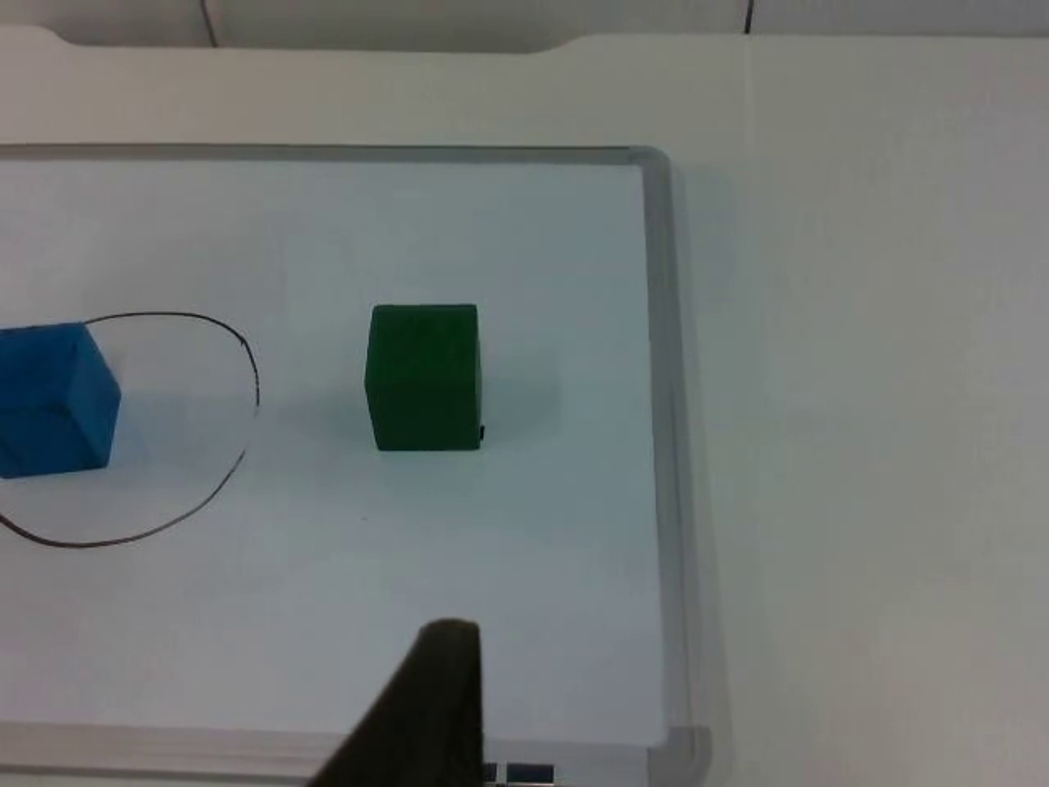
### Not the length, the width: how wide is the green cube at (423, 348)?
Looks like 4.9 centimeters.

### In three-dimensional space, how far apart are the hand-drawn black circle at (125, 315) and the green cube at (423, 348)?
About 19.4 centimeters apart.

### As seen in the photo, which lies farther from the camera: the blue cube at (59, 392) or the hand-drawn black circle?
The hand-drawn black circle is further.

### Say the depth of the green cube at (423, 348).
43.9 centimeters, roughly.

